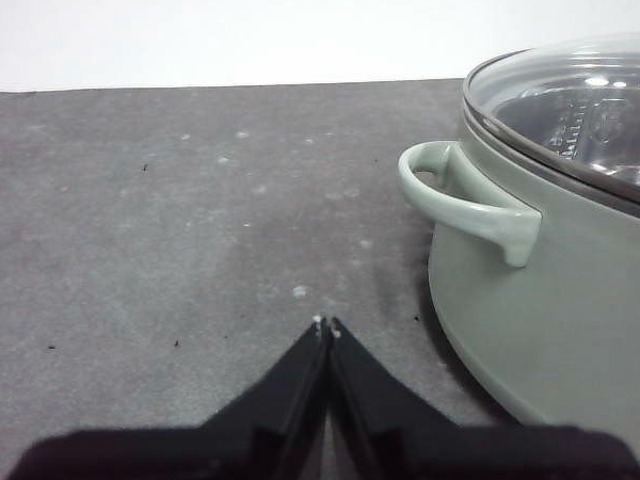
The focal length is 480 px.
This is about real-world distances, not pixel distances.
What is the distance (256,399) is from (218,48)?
0.70m

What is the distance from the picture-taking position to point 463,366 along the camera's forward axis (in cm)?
27.6

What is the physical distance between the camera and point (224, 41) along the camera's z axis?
2.278ft

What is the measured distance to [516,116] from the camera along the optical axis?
27.9 cm

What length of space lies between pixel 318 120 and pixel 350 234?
25.9cm

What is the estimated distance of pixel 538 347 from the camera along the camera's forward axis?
195mm

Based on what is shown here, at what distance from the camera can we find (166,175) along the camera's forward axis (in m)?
0.48

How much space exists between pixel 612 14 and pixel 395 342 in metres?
0.69

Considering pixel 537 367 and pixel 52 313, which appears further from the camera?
pixel 52 313

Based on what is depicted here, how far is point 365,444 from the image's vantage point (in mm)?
77

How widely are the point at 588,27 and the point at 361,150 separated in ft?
1.49

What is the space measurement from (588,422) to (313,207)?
0.28 m

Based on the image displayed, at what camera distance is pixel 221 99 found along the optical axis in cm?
67.6

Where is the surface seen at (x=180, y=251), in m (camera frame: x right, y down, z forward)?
(-0.107, 0.009, 0.373)

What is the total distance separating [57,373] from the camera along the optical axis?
276 millimetres

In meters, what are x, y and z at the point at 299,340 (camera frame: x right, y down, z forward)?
(-0.005, 0.024, 0.114)

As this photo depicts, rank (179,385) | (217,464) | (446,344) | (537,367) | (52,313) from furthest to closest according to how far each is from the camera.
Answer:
(52,313), (446,344), (179,385), (537,367), (217,464)

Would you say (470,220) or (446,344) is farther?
(446,344)

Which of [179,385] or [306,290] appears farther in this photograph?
[306,290]

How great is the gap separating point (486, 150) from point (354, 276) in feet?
0.54

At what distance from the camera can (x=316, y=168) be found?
491mm

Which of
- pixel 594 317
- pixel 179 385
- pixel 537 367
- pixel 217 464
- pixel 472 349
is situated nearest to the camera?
pixel 217 464

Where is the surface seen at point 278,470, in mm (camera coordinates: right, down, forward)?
(-6, 33, 71)
